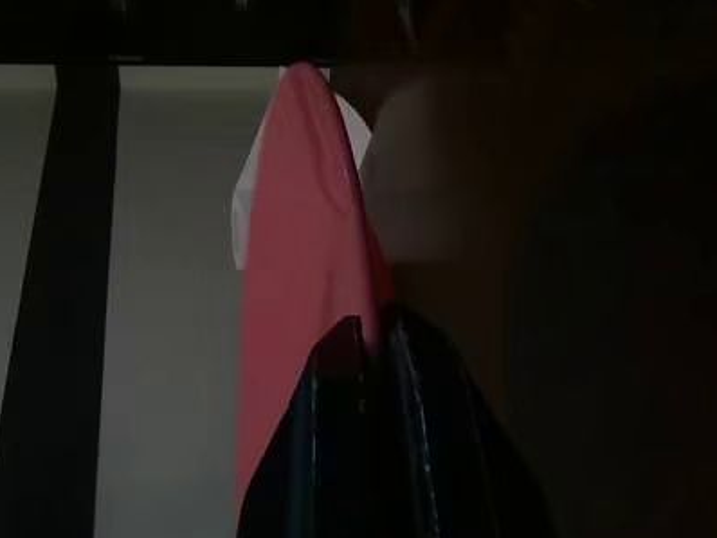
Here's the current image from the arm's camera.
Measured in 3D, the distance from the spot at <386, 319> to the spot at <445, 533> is 3.8 centimetres.
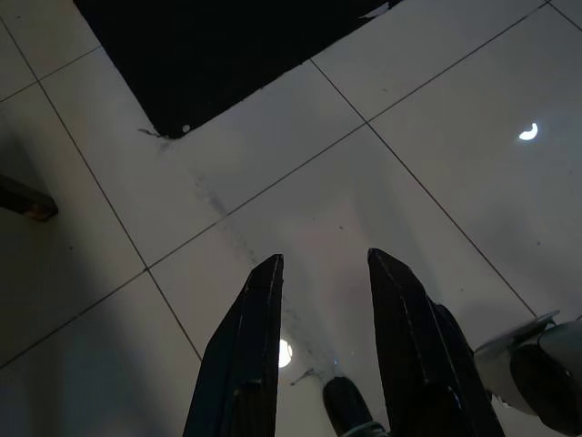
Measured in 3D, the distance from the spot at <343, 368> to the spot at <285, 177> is 38.3 centimetres.
